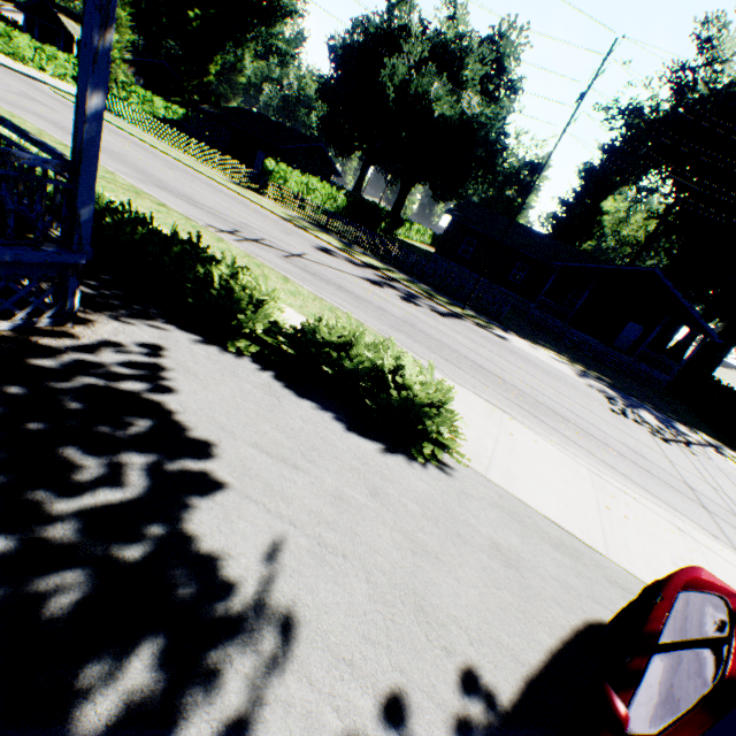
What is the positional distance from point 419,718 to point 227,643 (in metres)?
1.58

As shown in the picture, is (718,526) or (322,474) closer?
(322,474)

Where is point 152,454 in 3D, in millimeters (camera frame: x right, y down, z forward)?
(-2250, 906, 3840)

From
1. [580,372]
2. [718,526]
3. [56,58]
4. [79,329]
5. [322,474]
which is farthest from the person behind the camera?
[56,58]

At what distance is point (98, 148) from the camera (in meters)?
4.24

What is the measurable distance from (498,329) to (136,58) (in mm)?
59310

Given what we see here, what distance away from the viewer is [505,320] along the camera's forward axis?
23.6 m

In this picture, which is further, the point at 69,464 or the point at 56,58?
the point at 56,58

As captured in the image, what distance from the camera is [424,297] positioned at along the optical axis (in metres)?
18.5

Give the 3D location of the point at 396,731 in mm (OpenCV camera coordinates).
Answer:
(206, 2658, 2688)

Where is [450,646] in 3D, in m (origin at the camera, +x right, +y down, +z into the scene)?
(0.76, 2.59, 3.41)

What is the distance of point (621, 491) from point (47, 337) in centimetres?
1057

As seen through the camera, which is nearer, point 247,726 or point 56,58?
point 247,726

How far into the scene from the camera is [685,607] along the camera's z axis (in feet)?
10.7

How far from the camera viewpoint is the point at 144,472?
3.63 m

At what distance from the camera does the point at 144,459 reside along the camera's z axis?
3.75m

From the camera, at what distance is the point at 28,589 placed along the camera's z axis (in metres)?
2.51

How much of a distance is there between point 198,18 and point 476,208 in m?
47.8

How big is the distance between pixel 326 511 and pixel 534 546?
3125 mm

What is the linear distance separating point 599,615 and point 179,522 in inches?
198

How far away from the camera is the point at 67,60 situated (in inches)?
1479

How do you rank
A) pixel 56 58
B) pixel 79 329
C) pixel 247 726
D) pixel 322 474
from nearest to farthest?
pixel 247 726, pixel 322 474, pixel 79 329, pixel 56 58

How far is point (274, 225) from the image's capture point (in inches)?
703
